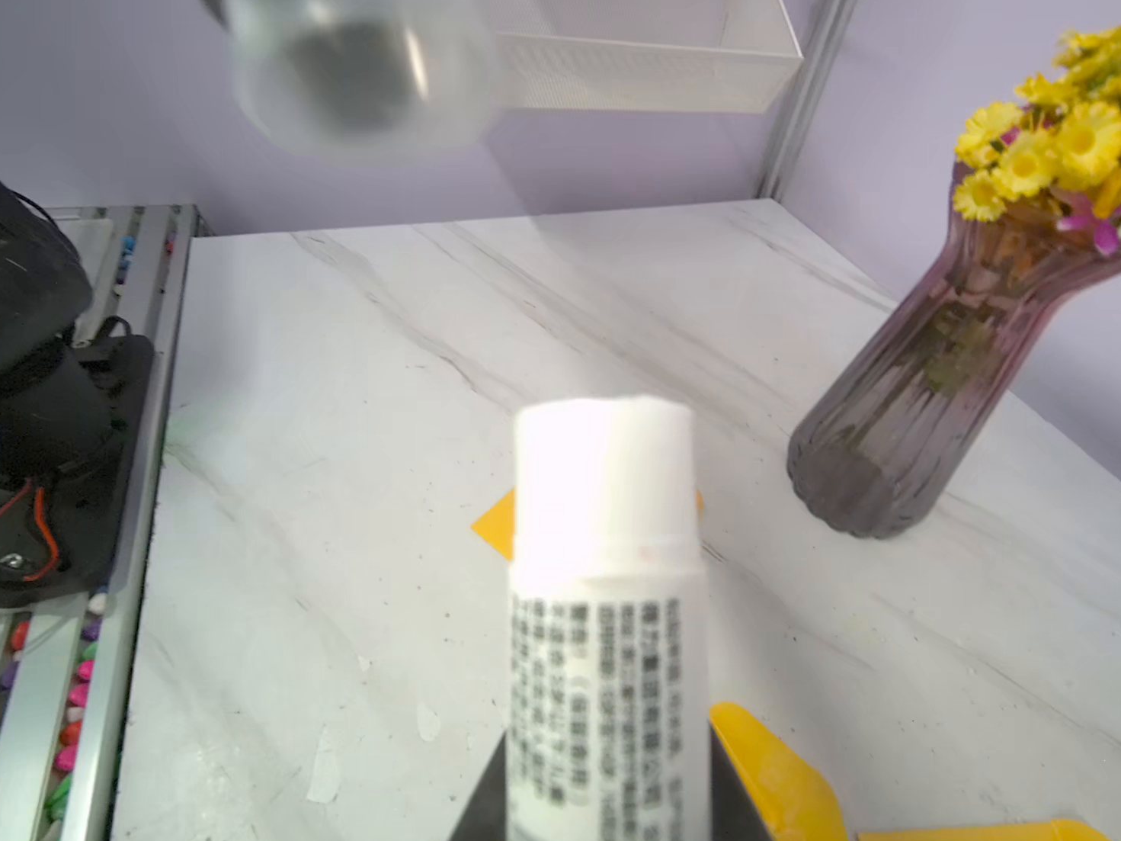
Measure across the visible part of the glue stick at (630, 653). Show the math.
Actual size ~ 2.2 cm
Edge pixels: (510, 653), (704, 653)
Size in pixels = 704 - 510 = 194 px
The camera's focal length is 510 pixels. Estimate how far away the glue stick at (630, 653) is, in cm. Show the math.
Distance from the camera = focal length * actual size / size in pixels = 510 * 2.2 / 194 = 5.8 cm
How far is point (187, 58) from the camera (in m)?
0.46
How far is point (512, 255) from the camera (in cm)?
55.2
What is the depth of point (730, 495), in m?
0.38
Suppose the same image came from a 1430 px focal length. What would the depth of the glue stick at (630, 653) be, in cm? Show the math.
Distance from the camera = focal length * actual size / size in pixels = 1430 * 2.2 / 194 = 16.2 cm
